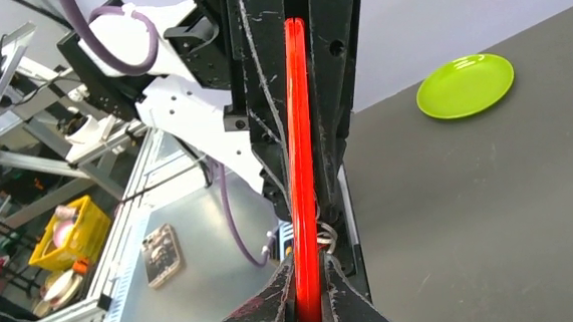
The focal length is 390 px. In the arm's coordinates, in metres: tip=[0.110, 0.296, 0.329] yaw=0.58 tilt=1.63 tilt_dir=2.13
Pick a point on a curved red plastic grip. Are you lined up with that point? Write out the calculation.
Curved red plastic grip: at (299, 143)
Going straight down, the gripper lands: below the image
Error right in the image ≈ 0.019 m
Error up in the image ≈ 0.008 m
Image right, in the arm's axes = (cos(yaw), sin(yaw)) = (cos(0.58), sin(0.58)) = (0.836, 0.548)
Image up, in the arm's axes = (-sin(yaw), cos(yaw)) = (-0.548, 0.836)
Move = error right × image right + error up × image up = 0.019 × (0.836, 0.548) + 0.008 × (-0.548, 0.836) = (0.011, 0.017) m
New position = tip + move = (0.110, 0.296) + (0.011, 0.017) = (0.121, 0.313) m
Distance to move = √(0.011² + 0.017²) = 0.02025 m
Lined up (within 0.02 m)? 0.02025 ≥ 0.02, so no
